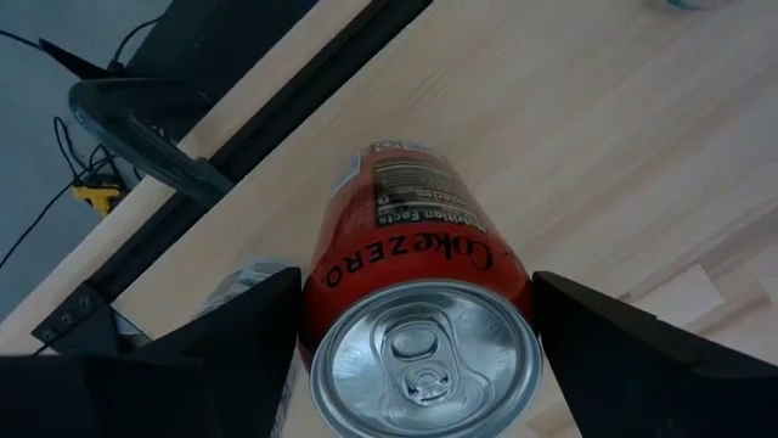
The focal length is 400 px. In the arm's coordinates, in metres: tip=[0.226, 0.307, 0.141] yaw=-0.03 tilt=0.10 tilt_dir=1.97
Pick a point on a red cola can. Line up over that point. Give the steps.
Red cola can: at (418, 254)
Spot straight below the gripper: (427, 291)
Error right in the picture ≈ -0.002 m
Error up in the picture ≈ 0.016 m
Picture right, in the arm's axes = (cos(yaw), sin(yaw)) = (cos(-0.03), sin(-0.03)) = (1.000, -0.030)
Picture up, in the arm's axes = (-sin(yaw), cos(yaw)) = (0.030, 1.000)
Move = error right × picture right + error up × picture up = -0.002 × (1.000, -0.030) + 0.016 × (0.030, 1.000) = (-0.002, 0.016) m
Goal = tip + move = (0.226, 0.307) + (-0.002, 0.016) = (0.224, 0.323) m
Distance to move = √((-0.002)² + 0.016²) = 0.016 m
Lined up already (within 0.02 m)? 0.016 < 0.02, so yes
